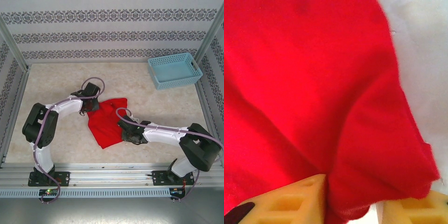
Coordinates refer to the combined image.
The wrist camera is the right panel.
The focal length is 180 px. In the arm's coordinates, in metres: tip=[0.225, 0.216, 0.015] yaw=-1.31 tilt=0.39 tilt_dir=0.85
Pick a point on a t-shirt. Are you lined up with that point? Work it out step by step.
T-shirt: pixel (317, 93)
Going straight down, the gripper lands at: (351, 183)
Gap right in the image ≈ -0.017 m
Gap up in the image ≈ 0.046 m
Image right, in the arm's axes = (cos(yaw), sin(yaw)) = (cos(-1.31), sin(-1.31)) = (0.258, -0.966)
Image up, in the arm's axes = (-sin(yaw), cos(yaw)) = (0.966, 0.258)
Move = gap right × image right + gap up × image up = -0.017 × (0.258, -0.966) + 0.046 × (0.966, 0.258) = (0.040, 0.028) m
Target = tip + move = (0.225, 0.216) + (0.040, 0.028) = (0.265, 0.244) m
Length of the move = √(0.040² + 0.028²) = 0.049 m
Lined up (within 0.02 m)? 0.049 ≥ 0.02, so no
